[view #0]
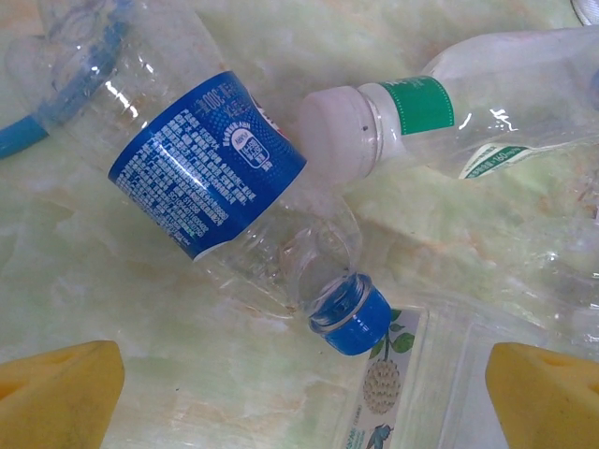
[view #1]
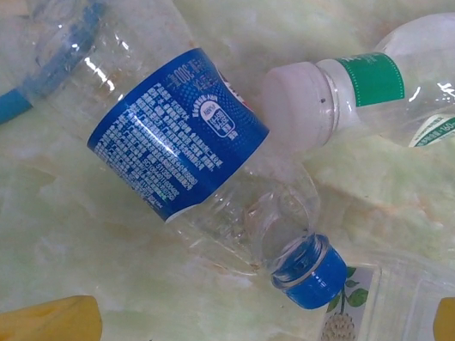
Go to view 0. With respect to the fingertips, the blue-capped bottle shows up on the left side of the frame.
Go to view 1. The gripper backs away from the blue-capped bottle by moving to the right.
